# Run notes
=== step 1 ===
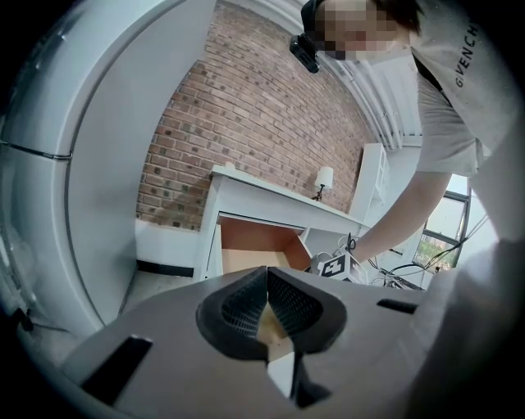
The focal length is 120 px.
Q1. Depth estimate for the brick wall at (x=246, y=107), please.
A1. 70.1cm

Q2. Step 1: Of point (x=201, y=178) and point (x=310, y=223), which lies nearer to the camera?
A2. Point (x=310, y=223)

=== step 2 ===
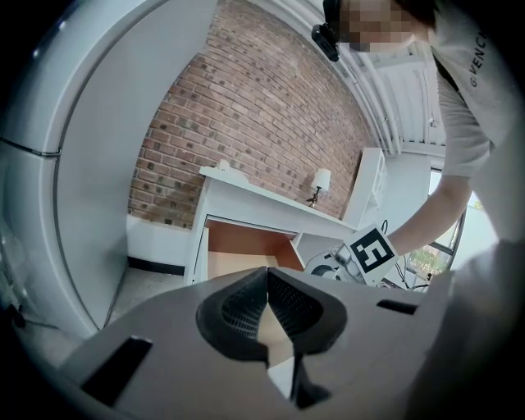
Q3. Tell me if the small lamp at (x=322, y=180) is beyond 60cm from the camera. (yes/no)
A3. Yes

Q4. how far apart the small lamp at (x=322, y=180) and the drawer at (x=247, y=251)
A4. 89.0cm

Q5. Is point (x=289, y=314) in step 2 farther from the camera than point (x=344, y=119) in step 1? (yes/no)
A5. No

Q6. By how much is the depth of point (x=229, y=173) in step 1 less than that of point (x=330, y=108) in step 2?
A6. 80.6cm

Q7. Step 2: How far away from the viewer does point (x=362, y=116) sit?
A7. 135.6cm

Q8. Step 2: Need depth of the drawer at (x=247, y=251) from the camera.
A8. 39.3cm

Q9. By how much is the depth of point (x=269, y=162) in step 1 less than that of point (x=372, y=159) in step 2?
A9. 42.1cm

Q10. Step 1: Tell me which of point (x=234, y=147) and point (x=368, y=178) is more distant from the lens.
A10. Point (x=368, y=178)

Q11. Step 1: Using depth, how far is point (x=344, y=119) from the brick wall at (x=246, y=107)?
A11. 126.2cm

